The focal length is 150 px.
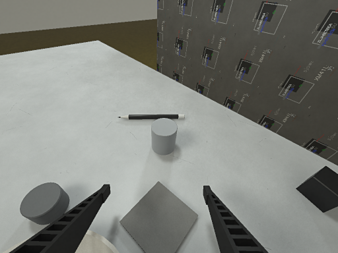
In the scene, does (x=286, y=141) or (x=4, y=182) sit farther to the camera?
(x=286, y=141)

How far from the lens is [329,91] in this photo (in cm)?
45.0

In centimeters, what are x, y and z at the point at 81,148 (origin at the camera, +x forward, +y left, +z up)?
(23.7, 13.5, -3.3)

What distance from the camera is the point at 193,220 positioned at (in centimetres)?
16.9

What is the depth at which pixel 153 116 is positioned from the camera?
289 millimetres

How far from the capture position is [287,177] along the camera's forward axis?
22.2cm

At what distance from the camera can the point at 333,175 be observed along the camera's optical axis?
189 millimetres

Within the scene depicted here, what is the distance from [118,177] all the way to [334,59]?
24.01 inches

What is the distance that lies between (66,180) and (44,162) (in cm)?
4.9

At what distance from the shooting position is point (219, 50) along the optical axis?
2.052ft

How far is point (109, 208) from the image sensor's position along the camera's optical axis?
17.8 cm

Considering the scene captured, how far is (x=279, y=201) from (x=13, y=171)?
1.145ft

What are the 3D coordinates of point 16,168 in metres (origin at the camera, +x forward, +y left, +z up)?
(0.206, 0.204, -0.056)

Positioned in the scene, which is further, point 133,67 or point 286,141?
point 133,67

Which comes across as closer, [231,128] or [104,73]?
[231,128]

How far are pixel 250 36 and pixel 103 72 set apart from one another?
500 millimetres

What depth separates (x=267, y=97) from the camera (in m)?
0.58

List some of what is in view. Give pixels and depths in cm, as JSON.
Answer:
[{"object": "cylinder", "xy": [164, 136], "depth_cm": 20.6}, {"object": "pen", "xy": [153, 116], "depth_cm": 28.9}, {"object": "tile", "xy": [159, 220], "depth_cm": 16.7}, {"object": "block", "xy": [322, 189], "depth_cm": 18.2}]
